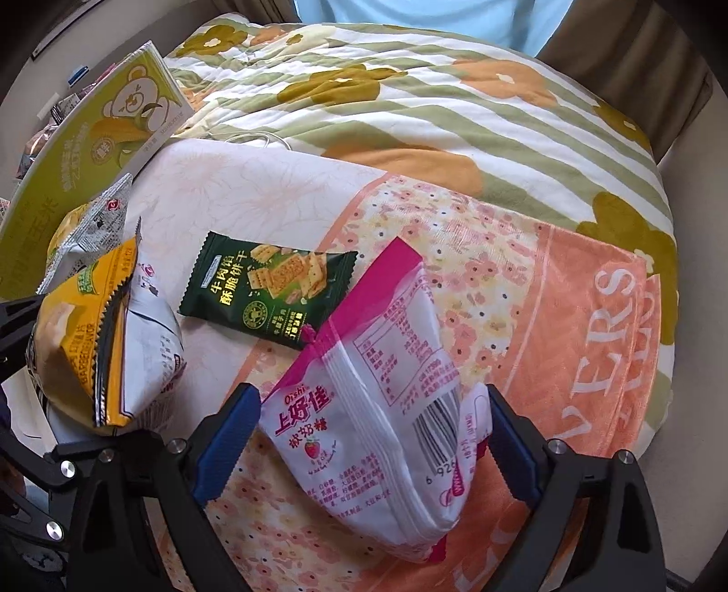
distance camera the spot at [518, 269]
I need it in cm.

13.2 cm

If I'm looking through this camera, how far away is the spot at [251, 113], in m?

0.501 m

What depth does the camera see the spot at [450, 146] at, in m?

0.387 m

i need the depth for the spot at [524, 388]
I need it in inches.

4.4 in

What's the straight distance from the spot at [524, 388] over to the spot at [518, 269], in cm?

6.2 cm

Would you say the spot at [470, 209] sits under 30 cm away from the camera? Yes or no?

Yes

